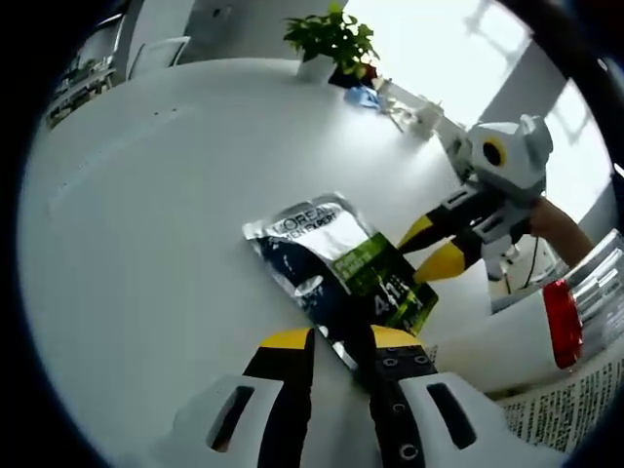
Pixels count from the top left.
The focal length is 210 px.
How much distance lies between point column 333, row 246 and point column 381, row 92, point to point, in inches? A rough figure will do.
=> 58
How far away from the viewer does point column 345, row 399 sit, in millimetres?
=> 107
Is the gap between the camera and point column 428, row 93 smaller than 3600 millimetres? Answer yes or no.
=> Yes.
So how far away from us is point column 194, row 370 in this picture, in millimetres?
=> 83
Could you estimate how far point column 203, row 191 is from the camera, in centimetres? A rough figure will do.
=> 16
